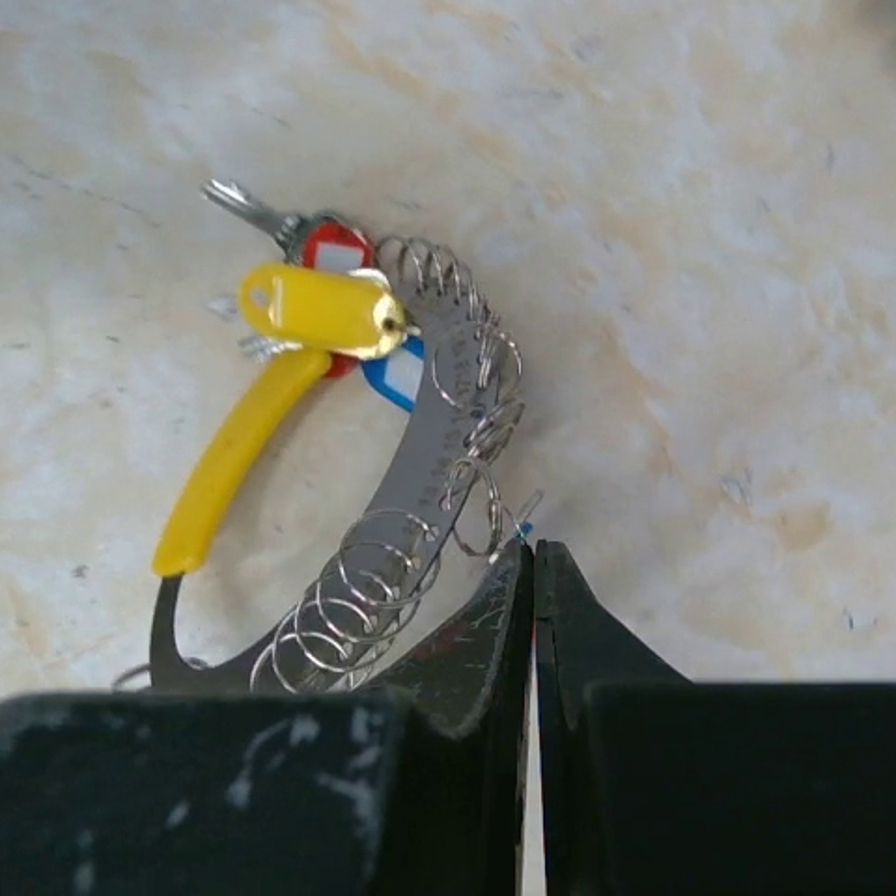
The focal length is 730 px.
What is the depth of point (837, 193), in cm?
24.9
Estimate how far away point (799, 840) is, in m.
0.035
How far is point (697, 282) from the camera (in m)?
0.242
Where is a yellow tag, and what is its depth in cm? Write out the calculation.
Pixel: (316, 308)
Opposite edges: (242, 306), (406, 317)
Span in pixels = √((406 - 242)² + (317 - 306)²) = 164 px
Physical span ≈ 4.7 cm
Distance = focal length × physical span / span in pixels = 730 × 4.7 / 164 = 20.9 cm
